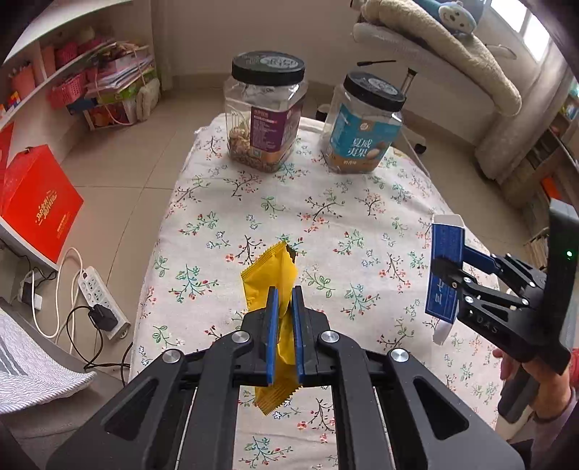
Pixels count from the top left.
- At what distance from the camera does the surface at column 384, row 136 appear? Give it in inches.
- about 11.3 inches
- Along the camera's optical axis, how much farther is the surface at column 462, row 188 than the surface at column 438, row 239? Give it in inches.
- about 27.0 inches
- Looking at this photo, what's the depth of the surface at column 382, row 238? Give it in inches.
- about 12.2 inches
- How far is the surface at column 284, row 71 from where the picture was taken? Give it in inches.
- about 7.9 inches
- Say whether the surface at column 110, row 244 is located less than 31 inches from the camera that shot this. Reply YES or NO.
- YES
